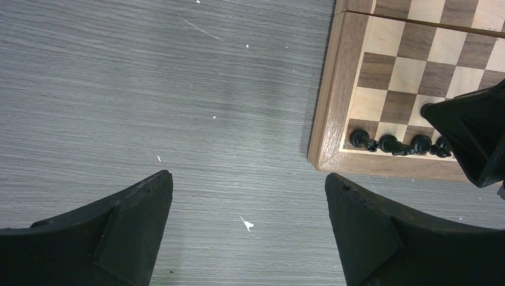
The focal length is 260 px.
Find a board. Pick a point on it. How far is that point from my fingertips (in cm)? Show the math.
Where the fingertips would meet: pixel (248, 175), depth: about 14.9 cm
Board: pixel (400, 65), depth: about 22.9 cm
Ahead = object depth - fingertip depth = 22.9 - 14.9 = 8.0 cm
Right of the fingertips: about 13.5 cm
Down from the fingertips: about -8.8 cm
Total distance = sqrt(ahead^2 + right^2 + down^2) = sqrt(8.0^2 + 13.5^2 + (-8.8)^2) = 18.0 cm
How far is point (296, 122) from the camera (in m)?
0.261
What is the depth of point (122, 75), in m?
0.230
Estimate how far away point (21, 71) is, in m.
0.220
